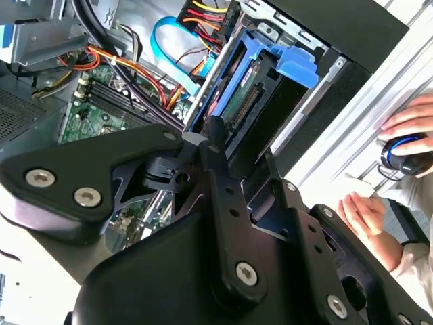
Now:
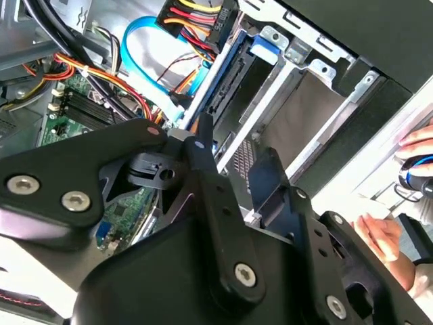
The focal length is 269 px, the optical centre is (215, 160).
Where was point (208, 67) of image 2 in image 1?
[215, 57]
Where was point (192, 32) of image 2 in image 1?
[203, 28]
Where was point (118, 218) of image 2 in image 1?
hidden
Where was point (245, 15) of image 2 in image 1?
[245, 14]
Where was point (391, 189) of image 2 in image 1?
[375, 169]
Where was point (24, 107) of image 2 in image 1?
[52, 95]
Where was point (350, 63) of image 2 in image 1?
[324, 51]
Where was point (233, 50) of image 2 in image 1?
[237, 42]
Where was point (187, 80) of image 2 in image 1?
[196, 69]
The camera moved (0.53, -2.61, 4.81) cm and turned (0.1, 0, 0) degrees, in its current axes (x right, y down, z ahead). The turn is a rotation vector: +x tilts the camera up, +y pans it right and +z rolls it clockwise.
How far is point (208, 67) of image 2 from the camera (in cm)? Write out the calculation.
In image 1: (215, 57)
Lens distortion: small
Without the rotation = (215, 57) rotated by (-0.1, 0, 0) degrees = (215, 58)
Shift in y = 58 - 67 = -9 px, too small to triangulate
Estimated depth: about 22.8 cm
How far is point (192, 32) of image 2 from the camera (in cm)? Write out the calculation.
In image 1: (203, 28)
Lens distortion: small
Without the rotation = (203, 28) rotated by (-0.1, 0, 0) degrees = (203, 29)
Shift in x = 203 - 192 = 11 px
Pixels from centre = 203 - 215 = -12 px
Depth = (focal length * move right - pixels from centre * move ahead) / shift = (269 * 0.53 - (-12) * 4.81) / 11 = (142.57 - (-57.72)) / 11 = 200.29 / 11 = 18.2 cm
